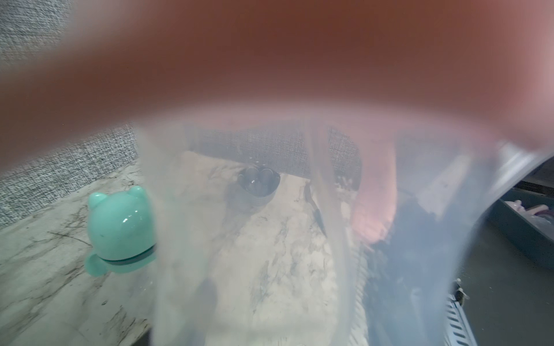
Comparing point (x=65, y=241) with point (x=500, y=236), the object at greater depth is point (x=500, y=236).
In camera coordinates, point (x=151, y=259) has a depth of 0.227 metres.
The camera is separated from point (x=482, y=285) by 0.393 metres.
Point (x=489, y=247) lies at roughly 0.483 metres from the camera.
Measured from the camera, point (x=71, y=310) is 0.271 metres away.
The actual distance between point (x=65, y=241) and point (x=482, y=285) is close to 0.808 metres.
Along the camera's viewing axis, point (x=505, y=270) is 0.430 metres out.
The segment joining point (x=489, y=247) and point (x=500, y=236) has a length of 0.076 metres.
